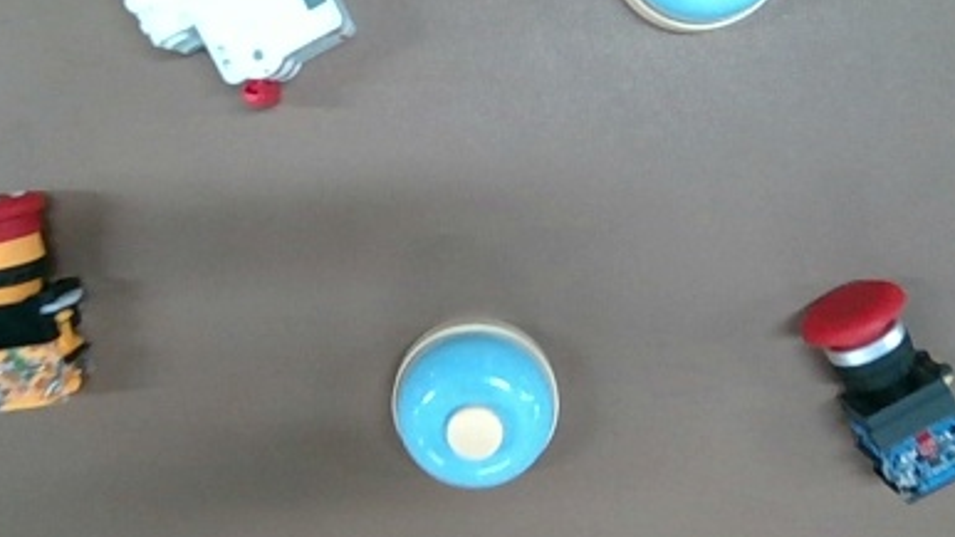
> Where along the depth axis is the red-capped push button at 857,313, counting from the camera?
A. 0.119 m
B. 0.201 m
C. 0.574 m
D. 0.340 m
D
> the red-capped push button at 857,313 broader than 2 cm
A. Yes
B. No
A
